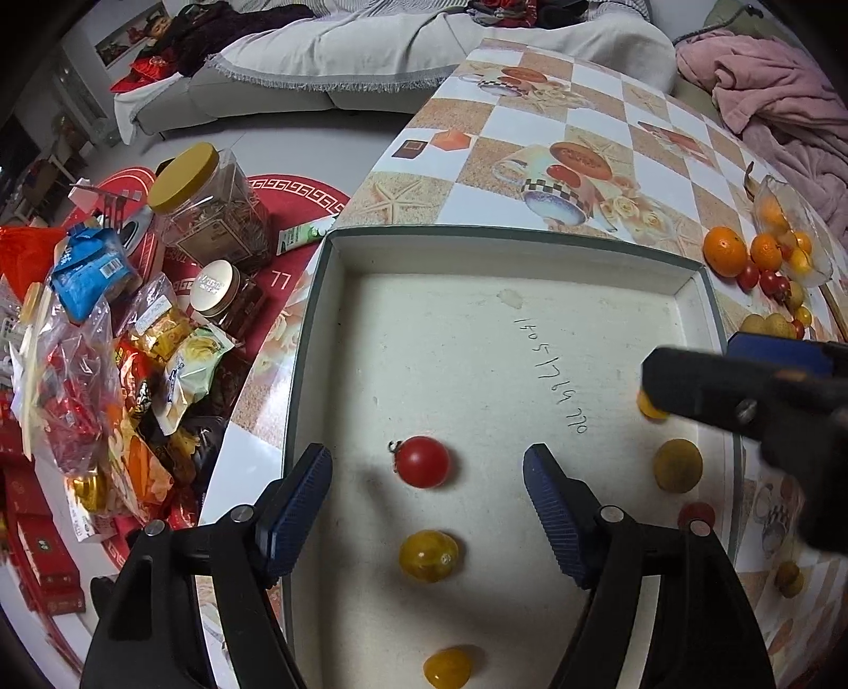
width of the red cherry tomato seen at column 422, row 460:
2.2 centimetres
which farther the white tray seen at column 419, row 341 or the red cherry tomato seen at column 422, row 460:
the white tray
